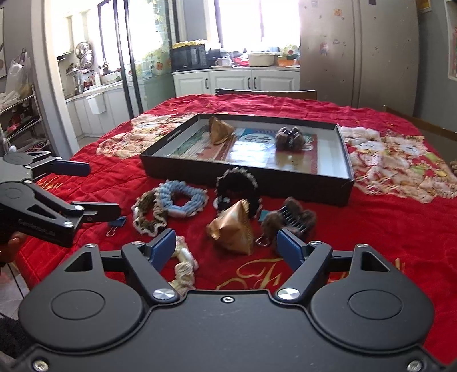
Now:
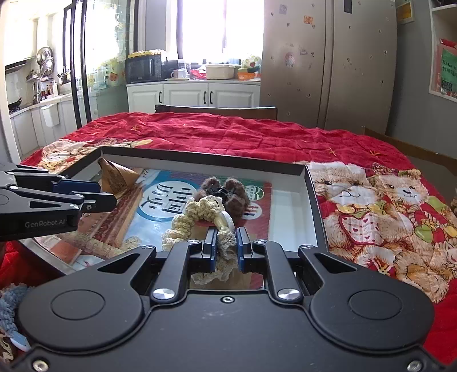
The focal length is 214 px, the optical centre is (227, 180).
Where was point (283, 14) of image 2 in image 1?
[315, 7]
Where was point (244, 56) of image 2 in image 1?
[283, 45]
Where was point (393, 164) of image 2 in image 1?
[403, 132]
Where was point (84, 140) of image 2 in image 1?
[167, 114]
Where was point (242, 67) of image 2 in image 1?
[281, 54]
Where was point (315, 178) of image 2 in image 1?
[344, 135]
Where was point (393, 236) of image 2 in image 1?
[393, 166]
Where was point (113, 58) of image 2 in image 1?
[158, 49]
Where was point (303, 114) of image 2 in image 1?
[338, 97]
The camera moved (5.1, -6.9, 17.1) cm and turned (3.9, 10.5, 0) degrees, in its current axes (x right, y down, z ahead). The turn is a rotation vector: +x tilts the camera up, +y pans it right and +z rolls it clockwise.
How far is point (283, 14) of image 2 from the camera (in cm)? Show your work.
Match in image 1: (315, 7)
Lens distortion: too large to triangulate
Depth by eye ≈ 97.2 cm
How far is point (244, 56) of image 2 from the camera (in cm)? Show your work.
Match in image 1: (283, 45)
Lens distortion: too large to triangulate
Depth by eye ≈ 177.9 cm
